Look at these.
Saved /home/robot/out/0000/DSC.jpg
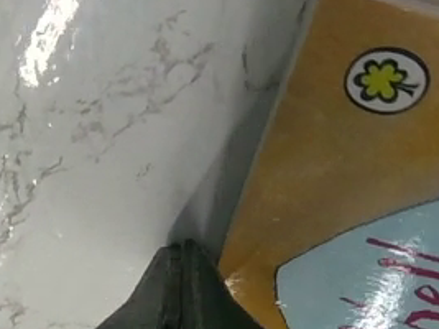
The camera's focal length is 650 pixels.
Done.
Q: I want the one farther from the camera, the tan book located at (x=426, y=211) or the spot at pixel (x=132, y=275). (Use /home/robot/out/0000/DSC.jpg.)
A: The spot at pixel (x=132, y=275)
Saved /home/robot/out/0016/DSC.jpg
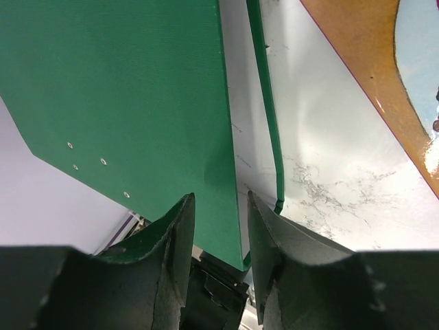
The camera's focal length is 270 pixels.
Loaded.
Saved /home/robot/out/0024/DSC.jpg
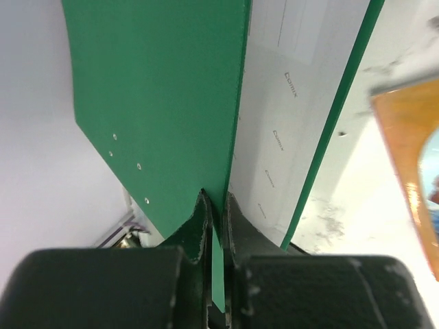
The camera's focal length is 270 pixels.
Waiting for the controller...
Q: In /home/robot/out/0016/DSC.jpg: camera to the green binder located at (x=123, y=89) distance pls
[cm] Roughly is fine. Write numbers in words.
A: Seventeen centimetres
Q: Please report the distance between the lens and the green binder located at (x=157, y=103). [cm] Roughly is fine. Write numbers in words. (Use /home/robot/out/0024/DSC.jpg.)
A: Sixteen centimetres
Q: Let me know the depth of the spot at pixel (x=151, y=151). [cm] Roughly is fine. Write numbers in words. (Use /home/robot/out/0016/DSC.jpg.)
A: Nineteen centimetres
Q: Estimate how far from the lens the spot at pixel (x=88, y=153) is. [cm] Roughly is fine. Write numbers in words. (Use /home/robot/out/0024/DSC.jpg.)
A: Forty-seven centimetres
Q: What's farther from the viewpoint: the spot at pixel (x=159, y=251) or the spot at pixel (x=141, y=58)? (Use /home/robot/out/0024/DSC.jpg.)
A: The spot at pixel (x=141, y=58)
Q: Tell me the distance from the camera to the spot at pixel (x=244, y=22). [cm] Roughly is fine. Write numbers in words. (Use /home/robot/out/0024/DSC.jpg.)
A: Nine centimetres
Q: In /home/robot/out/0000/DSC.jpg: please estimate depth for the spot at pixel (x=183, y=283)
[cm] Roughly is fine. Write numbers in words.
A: Twelve centimetres
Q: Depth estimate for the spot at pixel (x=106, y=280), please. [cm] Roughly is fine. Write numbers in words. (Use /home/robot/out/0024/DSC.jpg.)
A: Three centimetres
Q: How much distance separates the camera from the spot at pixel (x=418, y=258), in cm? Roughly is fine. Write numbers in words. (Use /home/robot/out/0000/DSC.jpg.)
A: Thirteen centimetres
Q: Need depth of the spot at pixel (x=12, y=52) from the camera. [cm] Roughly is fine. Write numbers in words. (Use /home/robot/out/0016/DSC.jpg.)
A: Twenty-one centimetres
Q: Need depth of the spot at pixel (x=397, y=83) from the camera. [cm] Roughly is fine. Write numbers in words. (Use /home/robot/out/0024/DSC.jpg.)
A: Eighteen centimetres
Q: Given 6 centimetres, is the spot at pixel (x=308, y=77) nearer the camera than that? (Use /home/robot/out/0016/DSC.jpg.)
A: No
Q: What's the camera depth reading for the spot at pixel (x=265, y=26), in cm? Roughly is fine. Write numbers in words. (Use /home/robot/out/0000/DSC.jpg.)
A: Twelve centimetres
